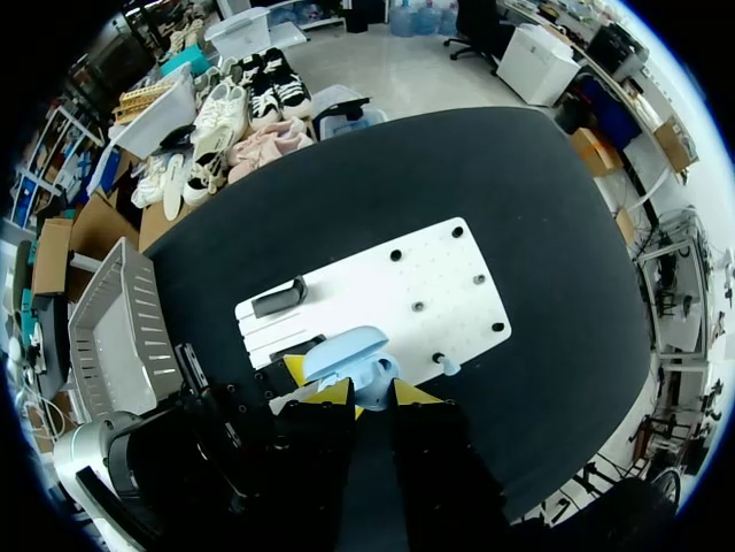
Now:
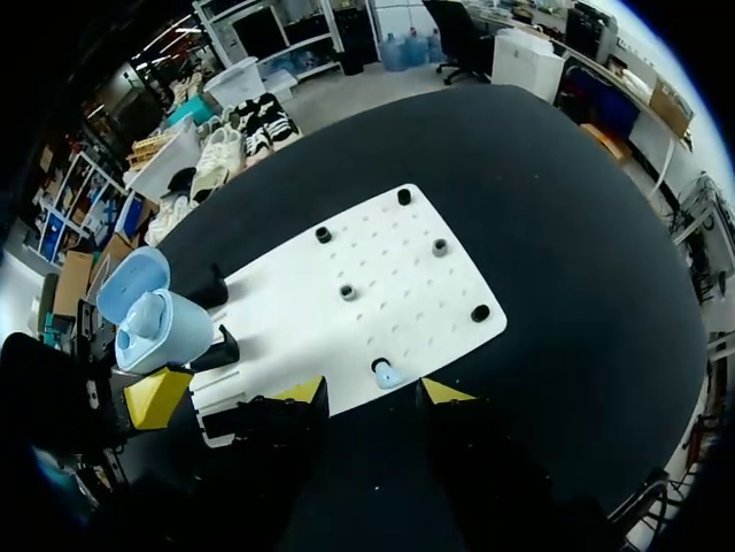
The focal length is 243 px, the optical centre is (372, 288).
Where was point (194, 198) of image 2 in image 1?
[197, 161]
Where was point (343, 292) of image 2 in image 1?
[416, 306]
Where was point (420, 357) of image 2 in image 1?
[461, 351]
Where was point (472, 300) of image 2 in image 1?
[494, 317]
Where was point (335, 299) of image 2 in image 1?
[407, 310]
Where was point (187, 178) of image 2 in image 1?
[183, 135]
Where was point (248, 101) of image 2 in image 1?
[254, 56]
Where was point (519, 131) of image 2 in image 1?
[540, 171]
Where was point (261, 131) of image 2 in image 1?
[270, 92]
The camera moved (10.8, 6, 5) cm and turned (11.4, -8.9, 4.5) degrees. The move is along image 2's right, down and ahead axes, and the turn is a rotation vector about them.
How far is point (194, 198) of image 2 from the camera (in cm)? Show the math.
Match in image 1: (197, 161)
Lens distortion: too large to triangulate
Depth by eye ~ 52.5 cm
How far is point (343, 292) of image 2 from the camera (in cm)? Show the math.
Match in image 1: (416, 306)
Lens distortion: small
Without the rotation = (416, 306) rotated by (-11.4, 8.9, -4.5) degrees = (462, 353)
Disparity in x = 462 - 343 = 119 px
Pixels from centre = 462 - 372 = 90 px
Depth = (focal length * move right - pixels from centre * move ahead) / disparity = (243 * 10.8 - 90 * 5) / 119 = (2624.4 - 450) / 119 = 2174.4 / 119 = 18.3 cm
